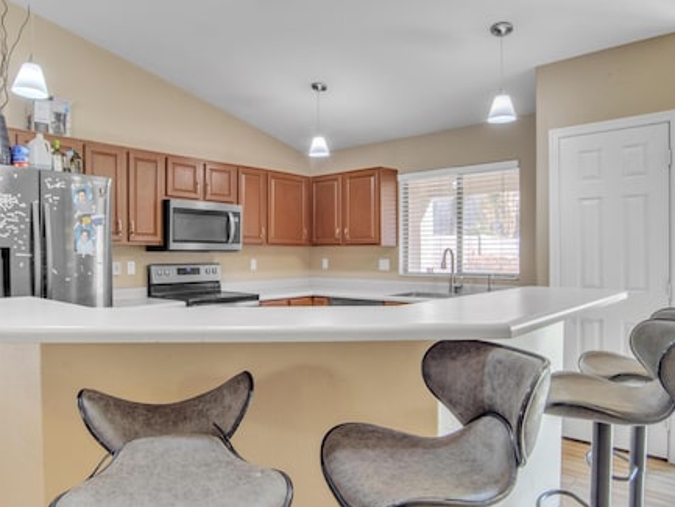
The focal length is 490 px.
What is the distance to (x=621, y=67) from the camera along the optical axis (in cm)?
316

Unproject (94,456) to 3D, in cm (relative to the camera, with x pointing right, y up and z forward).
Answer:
(-71, -59, 139)

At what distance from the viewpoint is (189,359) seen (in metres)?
1.40

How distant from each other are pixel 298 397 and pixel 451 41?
8.57 ft

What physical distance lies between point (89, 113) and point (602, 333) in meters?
3.96

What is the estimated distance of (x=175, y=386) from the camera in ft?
4.58

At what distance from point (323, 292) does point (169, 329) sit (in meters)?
3.77

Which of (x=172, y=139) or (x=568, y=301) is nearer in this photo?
(x=568, y=301)

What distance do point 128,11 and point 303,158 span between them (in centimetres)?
248

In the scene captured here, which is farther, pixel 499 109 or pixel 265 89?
pixel 265 89

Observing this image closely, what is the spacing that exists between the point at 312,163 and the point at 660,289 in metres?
3.48

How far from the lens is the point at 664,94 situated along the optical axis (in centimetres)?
302

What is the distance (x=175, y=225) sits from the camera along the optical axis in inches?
151

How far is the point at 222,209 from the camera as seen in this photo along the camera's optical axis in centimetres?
415

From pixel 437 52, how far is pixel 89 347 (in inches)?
114

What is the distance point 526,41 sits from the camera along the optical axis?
3134 mm

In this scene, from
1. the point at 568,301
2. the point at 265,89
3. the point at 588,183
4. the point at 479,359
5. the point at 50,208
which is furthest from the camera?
the point at 265,89

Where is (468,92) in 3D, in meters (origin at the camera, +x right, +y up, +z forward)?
(0.99, 1.23, 3.83)

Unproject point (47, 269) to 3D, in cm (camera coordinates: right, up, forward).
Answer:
(-170, -9, 274)

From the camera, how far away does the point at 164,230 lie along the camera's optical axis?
3817mm

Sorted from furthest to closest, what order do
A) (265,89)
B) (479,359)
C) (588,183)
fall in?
1. (265,89)
2. (588,183)
3. (479,359)

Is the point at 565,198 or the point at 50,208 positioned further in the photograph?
the point at 565,198

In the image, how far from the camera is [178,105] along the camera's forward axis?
13.9 ft
